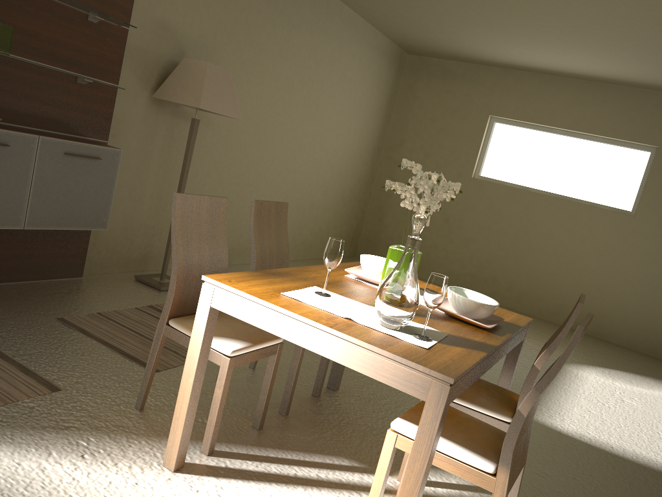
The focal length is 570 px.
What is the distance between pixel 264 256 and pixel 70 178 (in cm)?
146

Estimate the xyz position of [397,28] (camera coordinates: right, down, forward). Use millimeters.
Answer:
(789, -2620, 6824)

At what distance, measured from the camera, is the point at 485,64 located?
754 cm

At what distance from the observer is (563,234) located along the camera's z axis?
7.18 metres

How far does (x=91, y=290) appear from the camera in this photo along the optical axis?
4.10 m

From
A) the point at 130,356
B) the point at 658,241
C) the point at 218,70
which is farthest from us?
the point at 658,241

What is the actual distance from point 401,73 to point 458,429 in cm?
678

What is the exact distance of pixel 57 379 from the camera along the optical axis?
8.96 ft

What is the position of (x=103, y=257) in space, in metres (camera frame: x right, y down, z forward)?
(-1.78, 0.07, 4.50)

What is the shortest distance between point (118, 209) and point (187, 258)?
87.2 inches

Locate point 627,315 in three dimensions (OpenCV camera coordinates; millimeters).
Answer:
(3544, 800, 6855)

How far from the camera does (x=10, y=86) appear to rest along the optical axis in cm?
347

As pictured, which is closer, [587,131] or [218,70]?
[218,70]

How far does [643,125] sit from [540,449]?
4.94m

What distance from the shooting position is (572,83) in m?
7.10

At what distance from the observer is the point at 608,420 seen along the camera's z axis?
4.14 metres

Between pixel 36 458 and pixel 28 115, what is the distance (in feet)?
7.69

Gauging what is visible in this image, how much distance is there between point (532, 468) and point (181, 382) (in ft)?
6.47

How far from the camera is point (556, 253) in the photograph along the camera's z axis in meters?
7.22

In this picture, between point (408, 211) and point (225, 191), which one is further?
point (408, 211)

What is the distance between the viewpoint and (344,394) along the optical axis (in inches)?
134

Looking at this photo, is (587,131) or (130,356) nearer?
(130,356)

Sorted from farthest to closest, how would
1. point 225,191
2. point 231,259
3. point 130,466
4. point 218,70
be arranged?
point 231,259
point 225,191
point 218,70
point 130,466
